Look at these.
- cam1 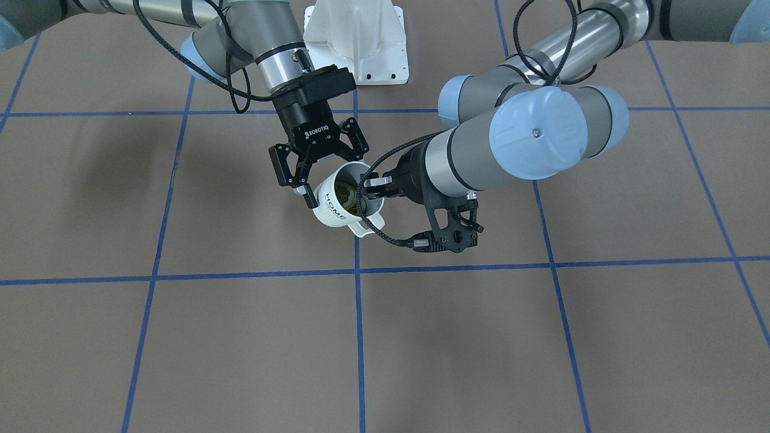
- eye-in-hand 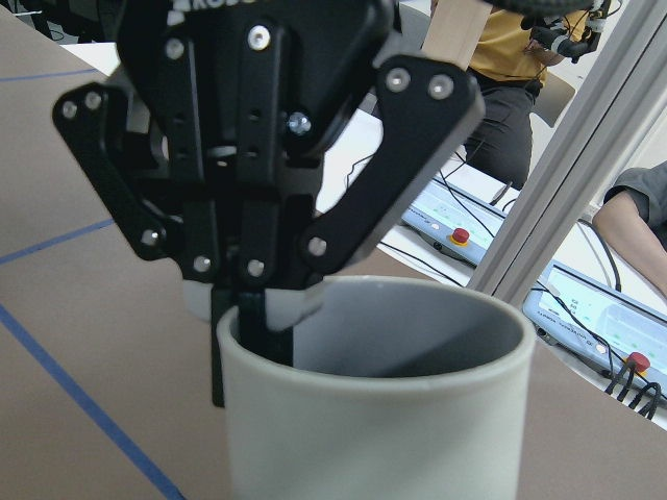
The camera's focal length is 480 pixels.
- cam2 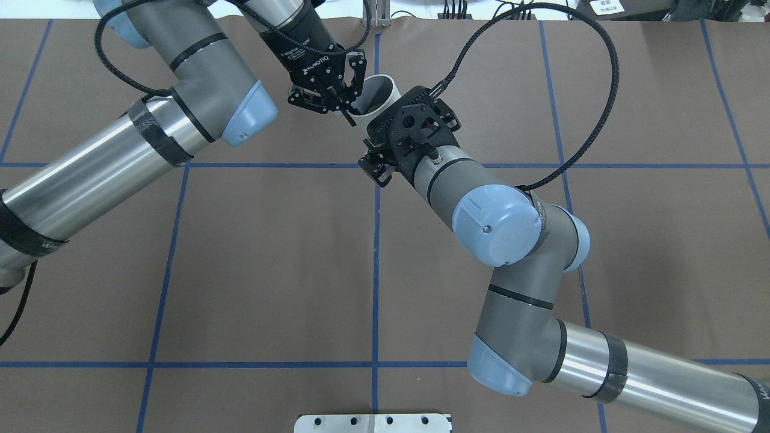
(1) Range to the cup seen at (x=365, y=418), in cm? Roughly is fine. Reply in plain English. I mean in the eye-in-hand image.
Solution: The cup seen at (x=365, y=418) sits about 11 centimeters away.
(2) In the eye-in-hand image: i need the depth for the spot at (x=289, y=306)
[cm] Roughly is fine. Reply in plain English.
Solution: I'd say 14 centimeters.
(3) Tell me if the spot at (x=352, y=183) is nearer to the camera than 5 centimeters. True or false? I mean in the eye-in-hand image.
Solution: False
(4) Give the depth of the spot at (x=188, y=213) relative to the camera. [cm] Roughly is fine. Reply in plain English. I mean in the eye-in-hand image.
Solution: Looks like 15 centimeters.
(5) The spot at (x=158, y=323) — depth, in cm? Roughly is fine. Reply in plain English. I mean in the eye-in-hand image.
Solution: Close to 47 centimeters.
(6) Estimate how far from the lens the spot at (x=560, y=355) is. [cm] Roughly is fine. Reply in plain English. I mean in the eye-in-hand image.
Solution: Close to 75 centimeters.
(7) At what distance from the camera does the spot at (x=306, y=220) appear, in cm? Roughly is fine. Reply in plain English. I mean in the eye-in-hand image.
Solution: Approximately 14 centimeters.
